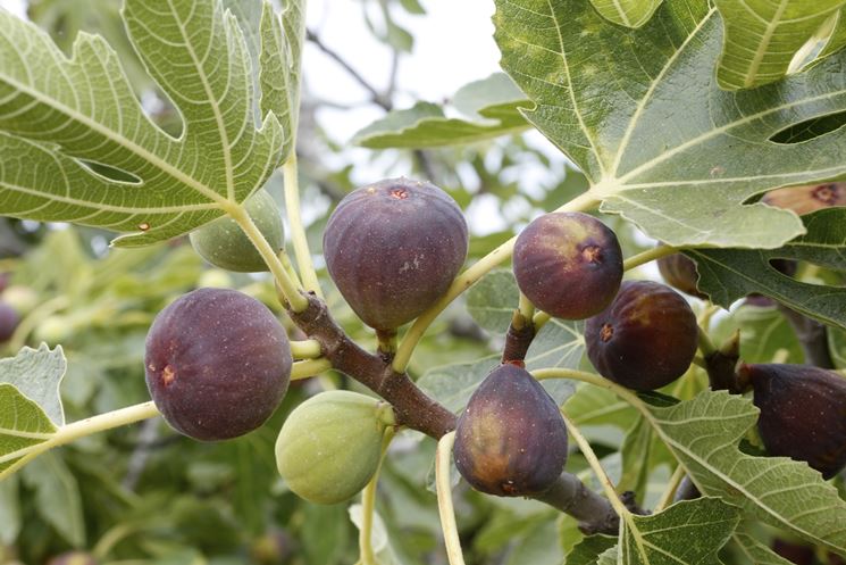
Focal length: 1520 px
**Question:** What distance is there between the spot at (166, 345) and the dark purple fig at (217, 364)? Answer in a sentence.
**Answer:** A straight line from the spot at (166, 345) to the dark purple fig at (217, 364) would be 0.8 in long.

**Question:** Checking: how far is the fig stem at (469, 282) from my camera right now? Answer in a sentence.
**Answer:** The range from the camera to the fig stem at (469, 282) is 20.1 in.

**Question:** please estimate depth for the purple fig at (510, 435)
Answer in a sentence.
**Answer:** From the lens, the purple fig at (510, 435) is about 18.7 in away.

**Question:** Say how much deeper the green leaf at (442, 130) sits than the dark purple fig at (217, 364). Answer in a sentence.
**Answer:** Along the optical axis, the green leaf at (442, 130) is offset behind the dark purple fig at (217, 364) by 8.4 in.

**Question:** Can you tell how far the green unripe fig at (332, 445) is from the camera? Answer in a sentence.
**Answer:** Seen from the camera, the green unripe fig at (332, 445) lies at a depth of 20.4 in.

